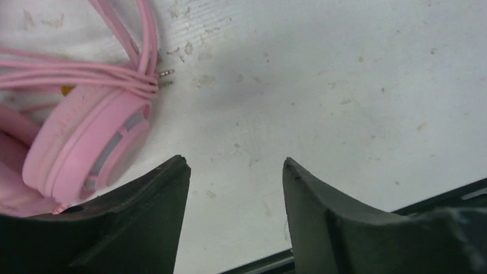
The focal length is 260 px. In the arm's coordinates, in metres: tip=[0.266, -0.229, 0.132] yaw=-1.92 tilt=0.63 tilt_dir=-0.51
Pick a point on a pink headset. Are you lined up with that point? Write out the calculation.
Pink headset: pixel (53, 161)
Going straight down, the gripper lands at: (224, 116)
Offset right in the picture ≈ -0.122 m
Offset up in the picture ≈ -0.013 m
Picture right, in the arm's axes = (cos(yaw), sin(yaw)) = (cos(-1.92), sin(-1.92)) = (-0.342, -0.940)
Picture up, in the arm's axes = (-sin(yaw), cos(yaw)) = (0.940, -0.342)
Move = offset right · picture right + offset up · picture up = -0.122 · (-0.342, -0.940) + (-0.013) · (0.940, -0.342) = (0.030, 0.119) m
Target = tip + move = (0.266, -0.229) + (0.030, 0.119) = (0.296, -0.110) m
Length of the move = √(0.030² + 0.119²) = 0.123 m
Lined up (within 0.02 m)? 0.123 ≥ 0.02, so no
